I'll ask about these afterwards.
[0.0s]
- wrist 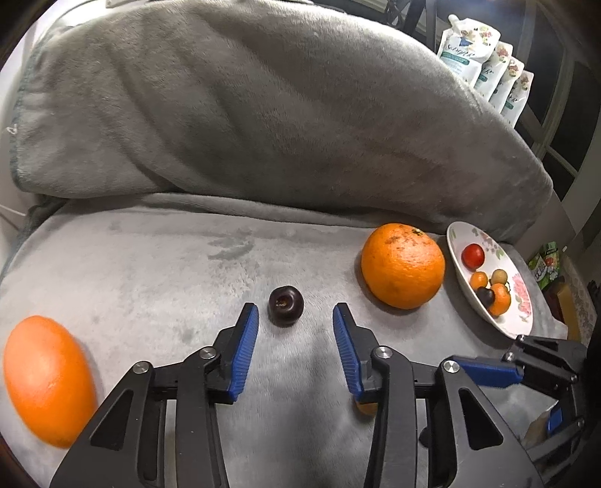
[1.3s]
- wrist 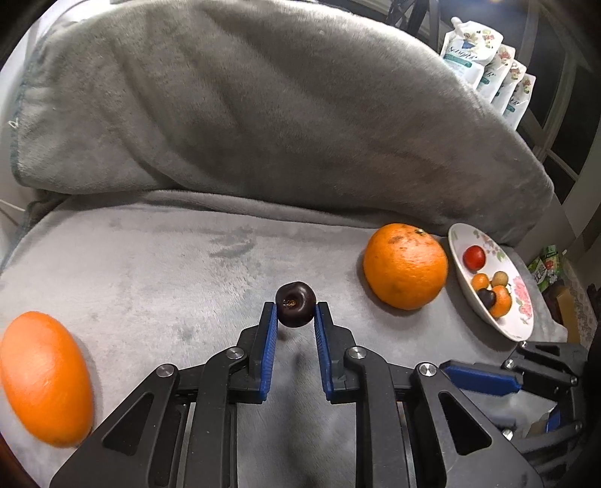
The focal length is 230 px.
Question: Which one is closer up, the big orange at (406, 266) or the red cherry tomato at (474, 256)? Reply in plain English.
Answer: I'd say the big orange.

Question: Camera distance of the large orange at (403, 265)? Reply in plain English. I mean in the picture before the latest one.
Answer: About 14.8 centimetres.

